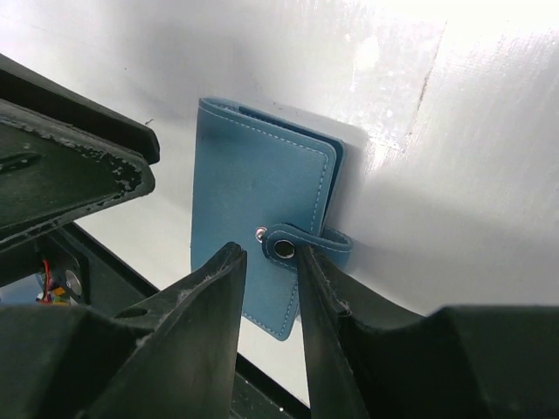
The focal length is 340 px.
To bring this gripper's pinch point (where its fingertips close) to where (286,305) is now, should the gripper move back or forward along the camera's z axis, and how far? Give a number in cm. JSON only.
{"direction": "forward", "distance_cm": 1.9}

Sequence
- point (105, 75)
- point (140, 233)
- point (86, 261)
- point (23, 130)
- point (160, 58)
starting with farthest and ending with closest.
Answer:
point (86, 261) → point (140, 233) → point (105, 75) → point (160, 58) → point (23, 130)

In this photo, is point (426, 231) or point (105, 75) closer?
point (426, 231)

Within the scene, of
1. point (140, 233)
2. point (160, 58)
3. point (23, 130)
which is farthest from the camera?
point (140, 233)

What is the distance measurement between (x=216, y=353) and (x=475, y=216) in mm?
100

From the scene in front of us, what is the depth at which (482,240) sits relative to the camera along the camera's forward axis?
123 mm

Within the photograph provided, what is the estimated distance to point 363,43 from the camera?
0.413 ft

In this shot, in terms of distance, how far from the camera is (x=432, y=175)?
12.6 centimetres

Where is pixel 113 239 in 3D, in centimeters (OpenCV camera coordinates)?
(-14.1, 2.8, 29.3)

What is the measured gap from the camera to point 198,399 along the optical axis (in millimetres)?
70

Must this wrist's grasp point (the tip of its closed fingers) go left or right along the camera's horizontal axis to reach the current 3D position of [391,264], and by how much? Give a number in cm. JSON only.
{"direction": "right", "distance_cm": 5.2}

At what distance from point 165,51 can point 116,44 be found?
46mm

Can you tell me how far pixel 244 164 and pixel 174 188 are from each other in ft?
0.276

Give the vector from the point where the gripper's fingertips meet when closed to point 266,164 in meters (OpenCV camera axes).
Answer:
(-0.002, -0.037, -0.002)

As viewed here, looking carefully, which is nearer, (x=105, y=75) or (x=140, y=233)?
(x=105, y=75)

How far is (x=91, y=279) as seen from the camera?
1.143 ft

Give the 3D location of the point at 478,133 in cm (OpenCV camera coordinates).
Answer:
(6.7, -2.4, 11.4)

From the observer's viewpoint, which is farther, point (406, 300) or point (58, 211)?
point (406, 300)

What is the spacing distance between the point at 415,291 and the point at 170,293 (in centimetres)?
10.4

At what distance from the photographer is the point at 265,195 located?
15.3 cm

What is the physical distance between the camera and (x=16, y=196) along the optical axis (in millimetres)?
109

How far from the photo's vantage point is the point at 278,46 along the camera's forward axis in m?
0.147

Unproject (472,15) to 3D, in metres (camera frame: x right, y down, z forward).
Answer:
(0.061, -0.059, 0.105)

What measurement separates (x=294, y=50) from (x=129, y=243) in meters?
0.209

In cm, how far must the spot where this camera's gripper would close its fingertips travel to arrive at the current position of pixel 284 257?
1.1

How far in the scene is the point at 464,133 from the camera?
0.116 metres

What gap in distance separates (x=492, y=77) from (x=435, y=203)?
0.046 meters
